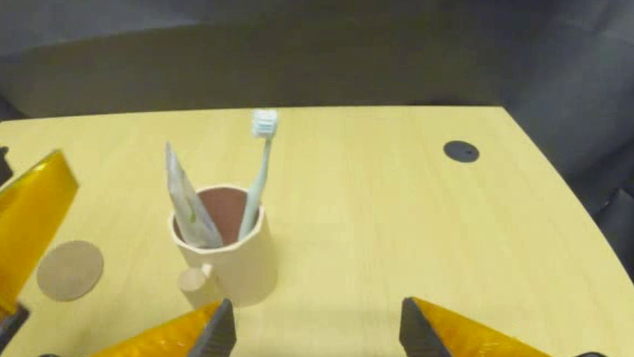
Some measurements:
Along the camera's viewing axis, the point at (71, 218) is 36 centimetres out.
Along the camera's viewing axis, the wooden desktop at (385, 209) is 38 centimetres out.
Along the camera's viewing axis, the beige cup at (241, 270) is 24 centimetres out.
